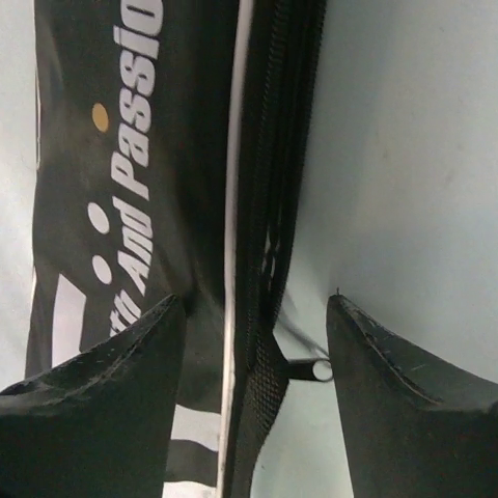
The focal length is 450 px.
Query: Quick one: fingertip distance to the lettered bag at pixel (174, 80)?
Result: About 3 inches
